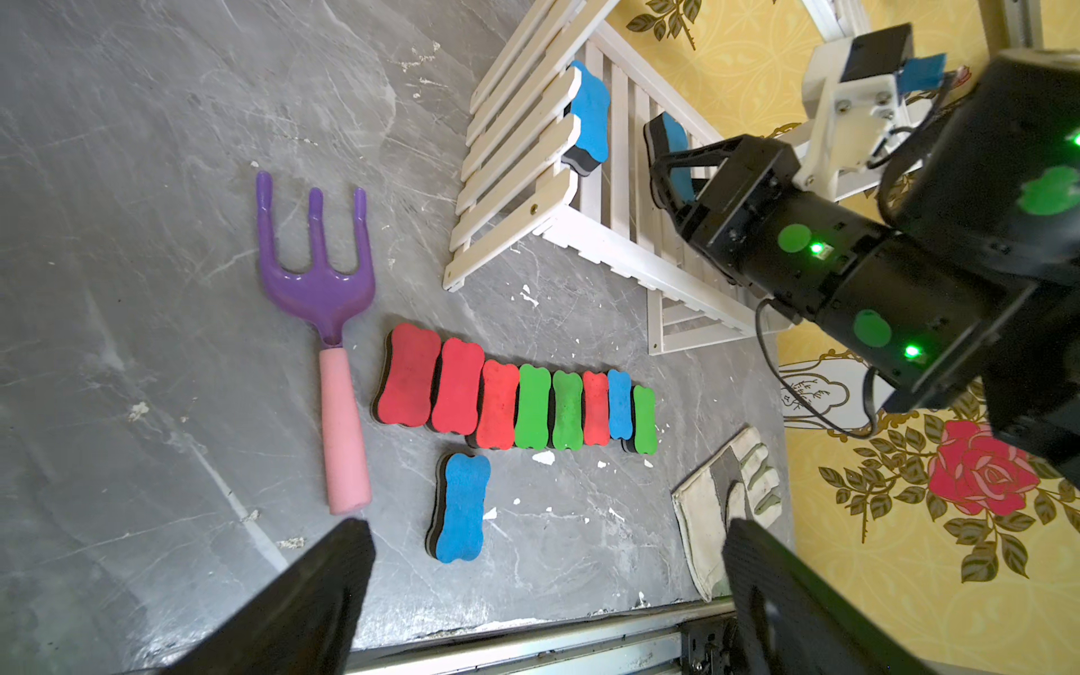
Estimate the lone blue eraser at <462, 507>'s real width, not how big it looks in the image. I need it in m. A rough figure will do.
Approx. 0.04 m.

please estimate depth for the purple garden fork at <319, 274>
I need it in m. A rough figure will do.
Approx. 0.27 m.

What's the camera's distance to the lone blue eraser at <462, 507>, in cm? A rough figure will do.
Approx. 29 cm.

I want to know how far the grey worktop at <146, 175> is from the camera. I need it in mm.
Approx. 232 mm.

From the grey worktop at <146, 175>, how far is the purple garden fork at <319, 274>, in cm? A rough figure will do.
Approx. 11 cm.

